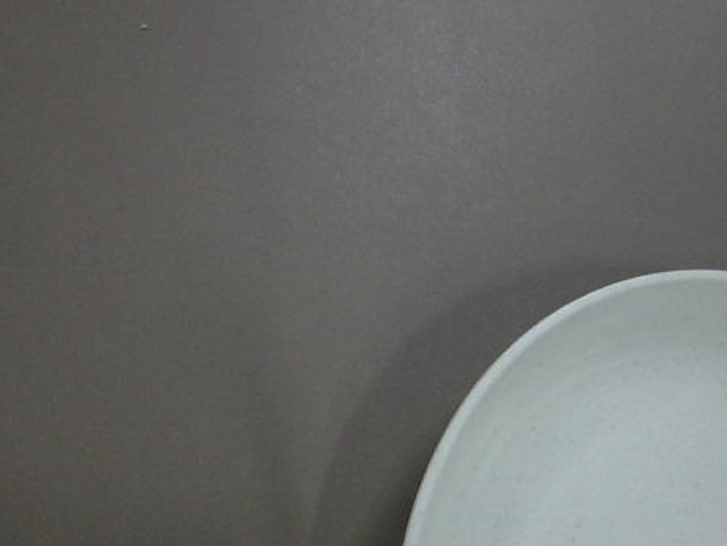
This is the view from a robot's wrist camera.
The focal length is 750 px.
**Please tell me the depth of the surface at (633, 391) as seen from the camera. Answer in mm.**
I'd estimate 215 mm.

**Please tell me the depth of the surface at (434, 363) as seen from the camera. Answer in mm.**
I'd estimate 211 mm.

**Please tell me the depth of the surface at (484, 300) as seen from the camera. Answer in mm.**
I'd estimate 222 mm.

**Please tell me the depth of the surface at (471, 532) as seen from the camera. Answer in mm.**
I'd estimate 185 mm.

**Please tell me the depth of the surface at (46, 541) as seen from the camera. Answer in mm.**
I'd estimate 172 mm.

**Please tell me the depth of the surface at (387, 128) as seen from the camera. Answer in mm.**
I'd estimate 234 mm.

